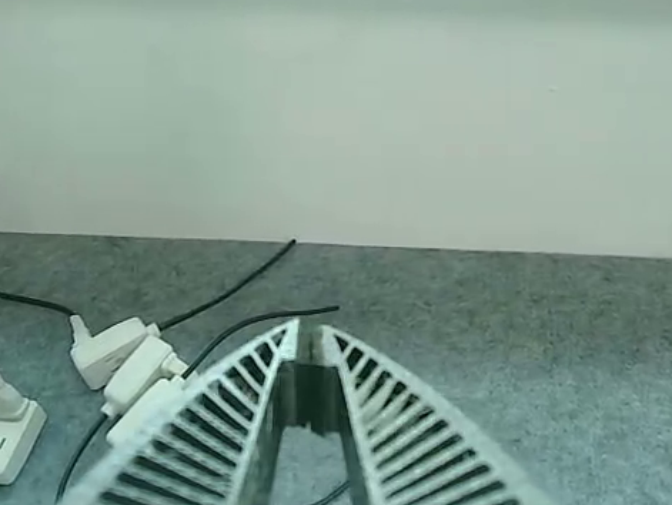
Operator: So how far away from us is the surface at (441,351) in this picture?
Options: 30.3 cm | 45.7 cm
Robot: 45.7 cm
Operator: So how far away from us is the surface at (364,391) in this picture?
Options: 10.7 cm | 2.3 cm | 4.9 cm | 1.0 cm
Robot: 10.7 cm
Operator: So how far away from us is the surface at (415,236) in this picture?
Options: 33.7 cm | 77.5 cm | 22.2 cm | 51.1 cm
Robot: 51.1 cm
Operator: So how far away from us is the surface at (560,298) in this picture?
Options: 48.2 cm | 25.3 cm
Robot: 48.2 cm
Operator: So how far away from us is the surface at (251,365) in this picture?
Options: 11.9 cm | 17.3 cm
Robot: 11.9 cm
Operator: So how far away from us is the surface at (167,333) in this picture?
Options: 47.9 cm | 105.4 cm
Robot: 47.9 cm
